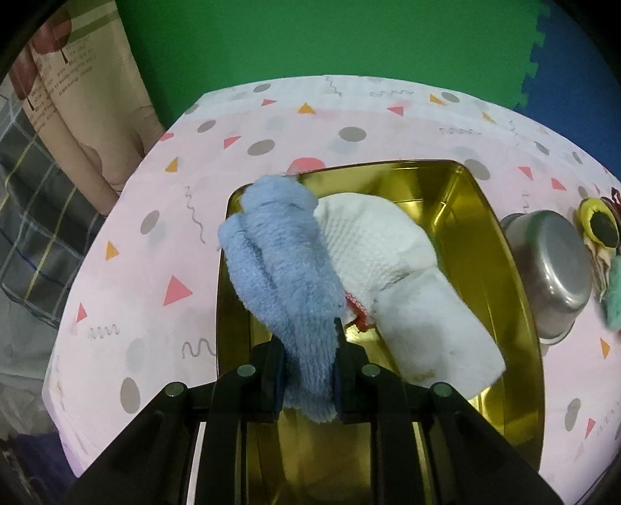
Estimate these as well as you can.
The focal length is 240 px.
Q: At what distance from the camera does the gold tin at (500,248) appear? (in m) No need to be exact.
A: The gold tin at (500,248) sits about 0.12 metres away.
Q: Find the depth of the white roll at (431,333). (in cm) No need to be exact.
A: Roughly 11 centimetres from the viewpoint.
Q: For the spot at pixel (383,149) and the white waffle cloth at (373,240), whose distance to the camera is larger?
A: It would be the spot at pixel (383,149).
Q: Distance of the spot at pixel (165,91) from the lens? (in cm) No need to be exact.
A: About 38 centimetres.
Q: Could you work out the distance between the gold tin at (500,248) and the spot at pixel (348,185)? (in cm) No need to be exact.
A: Straight line: 12 centimetres.
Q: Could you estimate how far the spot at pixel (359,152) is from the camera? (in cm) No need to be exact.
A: I'd say 22 centimetres.
